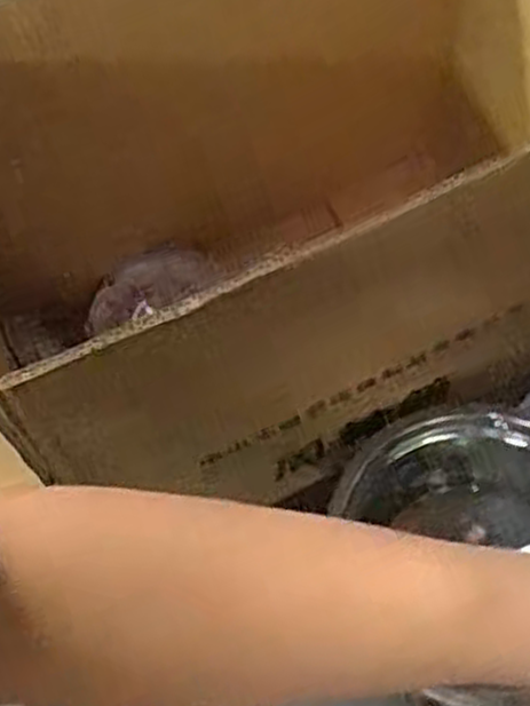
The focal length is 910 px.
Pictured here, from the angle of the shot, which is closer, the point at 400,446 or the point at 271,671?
the point at 271,671

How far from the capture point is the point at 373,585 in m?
0.306

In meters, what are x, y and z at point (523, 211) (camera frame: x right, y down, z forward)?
(0.151, -0.080, 0.547)

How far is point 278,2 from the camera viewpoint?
713 millimetres

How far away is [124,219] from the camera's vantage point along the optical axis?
32.12 inches

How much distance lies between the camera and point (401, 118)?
2.757 ft

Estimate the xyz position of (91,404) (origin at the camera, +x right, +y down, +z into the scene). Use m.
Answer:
(-0.094, 0.029, 0.497)

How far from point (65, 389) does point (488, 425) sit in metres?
0.334

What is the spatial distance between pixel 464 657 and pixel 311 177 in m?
0.617

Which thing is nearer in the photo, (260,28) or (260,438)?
(260,438)

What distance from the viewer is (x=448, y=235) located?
1.726 feet

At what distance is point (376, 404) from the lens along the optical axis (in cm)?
67.9

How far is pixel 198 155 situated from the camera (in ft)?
2.645

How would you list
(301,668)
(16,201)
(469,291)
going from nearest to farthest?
1. (301,668)
2. (469,291)
3. (16,201)

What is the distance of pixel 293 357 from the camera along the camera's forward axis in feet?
1.856

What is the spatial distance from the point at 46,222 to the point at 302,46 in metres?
0.248

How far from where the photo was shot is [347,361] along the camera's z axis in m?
0.606

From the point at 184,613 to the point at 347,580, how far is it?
0.059 m

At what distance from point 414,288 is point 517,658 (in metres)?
0.300

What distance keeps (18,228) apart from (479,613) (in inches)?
22.64

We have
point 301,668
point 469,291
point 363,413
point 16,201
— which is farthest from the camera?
point 16,201

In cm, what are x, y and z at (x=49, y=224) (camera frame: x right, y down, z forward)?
(-17.7, -10.2, 78.4)

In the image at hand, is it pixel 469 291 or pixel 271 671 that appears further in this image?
pixel 469 291
